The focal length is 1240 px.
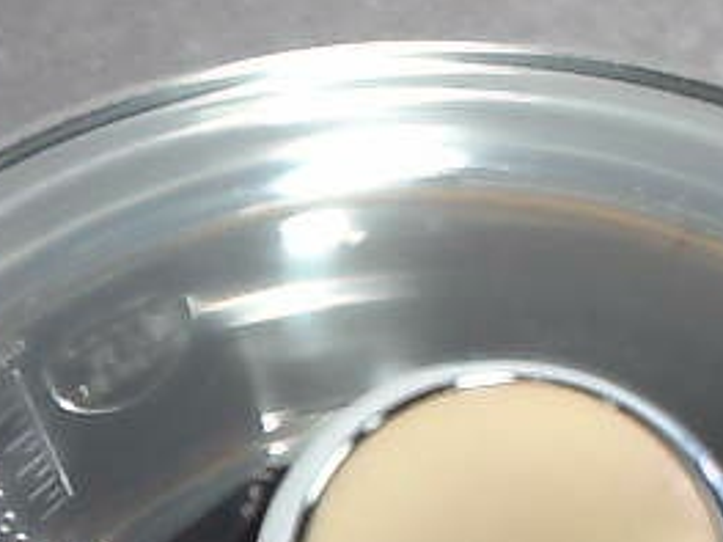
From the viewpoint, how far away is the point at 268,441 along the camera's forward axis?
0.178 meters

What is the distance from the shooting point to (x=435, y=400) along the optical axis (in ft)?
0.354

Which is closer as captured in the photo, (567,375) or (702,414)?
(567,375)

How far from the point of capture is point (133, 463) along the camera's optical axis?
17.6 cm

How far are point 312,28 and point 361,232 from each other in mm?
257

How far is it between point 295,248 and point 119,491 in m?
0.040

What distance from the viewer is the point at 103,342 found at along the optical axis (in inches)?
6.88

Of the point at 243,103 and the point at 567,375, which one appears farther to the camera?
the point at 243,103

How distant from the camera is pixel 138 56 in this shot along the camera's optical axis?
416 mm

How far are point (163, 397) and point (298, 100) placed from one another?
0.045m

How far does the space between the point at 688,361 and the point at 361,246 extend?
1.94 inches

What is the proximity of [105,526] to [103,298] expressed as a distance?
1.21 inches

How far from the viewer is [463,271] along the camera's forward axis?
7.01 inches

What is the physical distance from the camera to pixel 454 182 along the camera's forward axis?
0.178 meters

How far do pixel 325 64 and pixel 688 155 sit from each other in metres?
0.053

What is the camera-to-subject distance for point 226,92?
0.178 m

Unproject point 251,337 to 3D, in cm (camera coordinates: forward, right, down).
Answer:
(17.8, -1.5, 0.9)

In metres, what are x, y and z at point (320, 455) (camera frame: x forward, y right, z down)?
(0.108, -0.003, 0.016)

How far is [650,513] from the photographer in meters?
0.101

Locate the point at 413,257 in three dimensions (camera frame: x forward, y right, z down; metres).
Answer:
(0.178, 0.007, -0.002)
